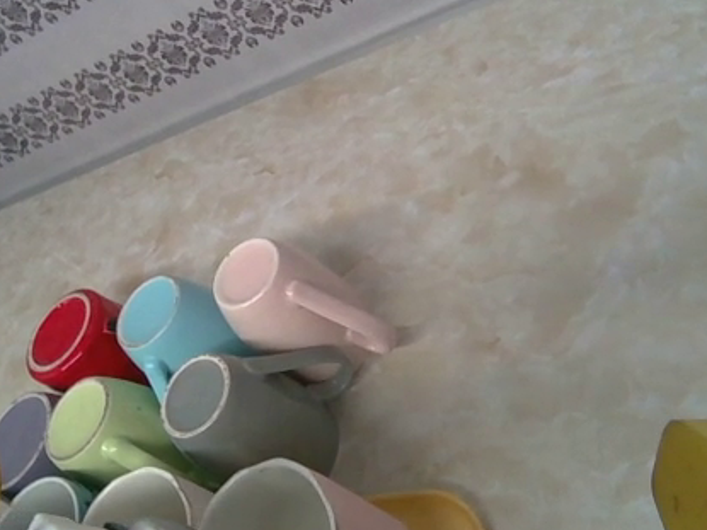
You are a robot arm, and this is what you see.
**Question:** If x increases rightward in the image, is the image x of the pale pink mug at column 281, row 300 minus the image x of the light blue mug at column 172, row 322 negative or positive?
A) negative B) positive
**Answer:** B)

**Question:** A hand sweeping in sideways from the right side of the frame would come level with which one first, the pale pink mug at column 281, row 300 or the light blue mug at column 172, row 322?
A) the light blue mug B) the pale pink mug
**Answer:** B)

